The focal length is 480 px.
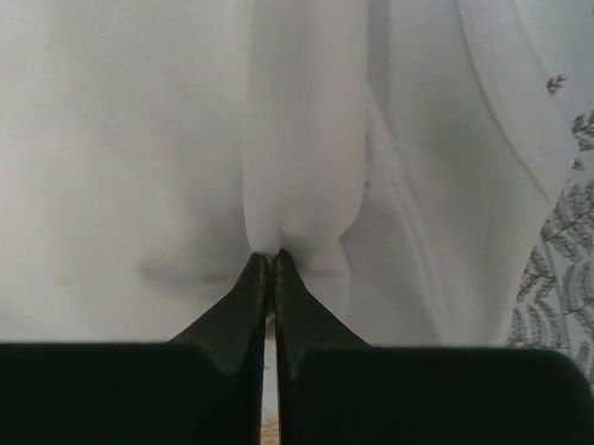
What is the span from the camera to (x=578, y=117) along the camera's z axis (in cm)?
13.2

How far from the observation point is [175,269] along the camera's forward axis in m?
0.157

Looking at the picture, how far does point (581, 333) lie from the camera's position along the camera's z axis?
15.0 cm

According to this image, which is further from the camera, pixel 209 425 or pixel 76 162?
pixel 76 162

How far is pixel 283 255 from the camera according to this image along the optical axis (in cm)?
13.9

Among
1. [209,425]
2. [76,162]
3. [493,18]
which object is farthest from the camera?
[76,162]

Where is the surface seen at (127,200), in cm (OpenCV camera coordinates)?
(-5.5, -0.7, 15.2)

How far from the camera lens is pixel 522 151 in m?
0.135

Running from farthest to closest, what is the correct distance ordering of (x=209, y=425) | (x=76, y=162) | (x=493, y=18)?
(x=76, y=162)
(x=493, y=18)
(x=209, y=425)

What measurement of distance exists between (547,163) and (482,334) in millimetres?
56

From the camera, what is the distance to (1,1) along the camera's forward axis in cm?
13.4

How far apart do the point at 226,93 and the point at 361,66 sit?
40mm

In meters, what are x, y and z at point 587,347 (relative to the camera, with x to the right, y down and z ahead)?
(0.090, 0.039, 0.151)

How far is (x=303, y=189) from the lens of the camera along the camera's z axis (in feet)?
0.453

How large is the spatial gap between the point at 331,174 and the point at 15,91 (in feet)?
0.336

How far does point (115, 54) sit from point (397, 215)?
98 millimetres

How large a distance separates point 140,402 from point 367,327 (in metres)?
0.132

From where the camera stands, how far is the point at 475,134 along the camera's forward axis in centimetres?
13.5

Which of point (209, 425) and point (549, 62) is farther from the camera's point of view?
point (549, 62)

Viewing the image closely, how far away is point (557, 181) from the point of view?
13.7 centimetres

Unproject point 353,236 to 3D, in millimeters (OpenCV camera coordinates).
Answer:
(17, 4, 147)

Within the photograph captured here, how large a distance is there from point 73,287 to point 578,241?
0.533ft

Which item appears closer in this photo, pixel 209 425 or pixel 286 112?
pixel 209 425
